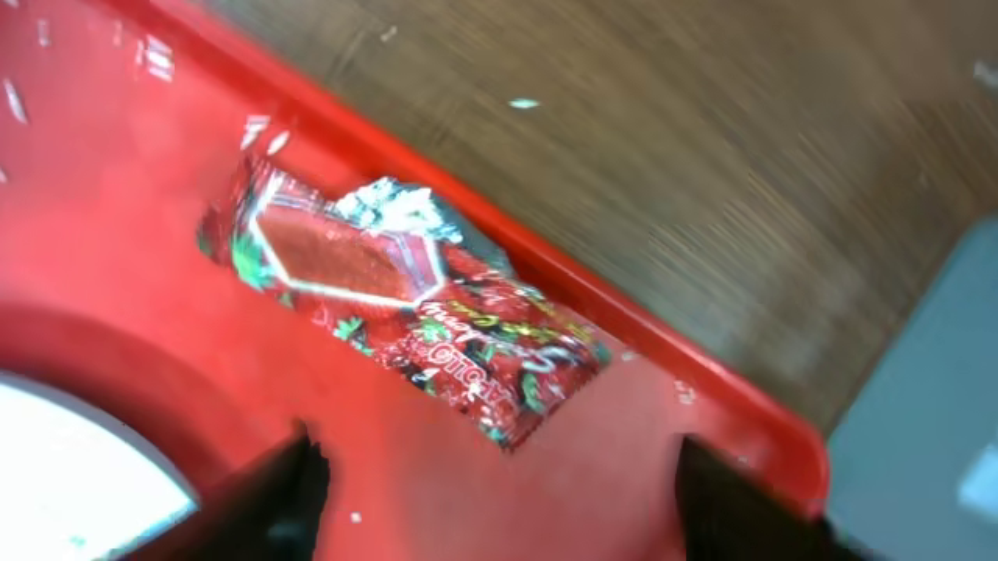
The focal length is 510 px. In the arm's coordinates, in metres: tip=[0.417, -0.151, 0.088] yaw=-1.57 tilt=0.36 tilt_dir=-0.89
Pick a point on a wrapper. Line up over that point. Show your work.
Wrapper: pixel (481, 362)
Going straight down, the gripper lands at: (432, 331)
Gap right in the image: about 0.015 m
Gap up in the image: about -0.010 m
Image right, in the arm's axes = (cos(yaw), sin(yaw)) = (cos(-1.57), sin(-1.57)) = (0.001, -1.000)
Image up, in the arm's axes = (-sin(yaw), cos(yaw)) = (1.000, 0.001)
Move = gap right * image right + gap up * image up = 0.015 * (0.001, -1.000) + (-0.010) * (1.000, 0.001) = (-0.010, -0.015) m
Target = tip + move = (0.417, -0.151) + (-0.010, -0.015) = (0.407, -0.166) m
Length of the move = sqrt((-0.010)^2 + (-0.015)^2) = 0.018 m
Lined up to begin with (within 0.02 m)? 0.018 < 0.02, so yes
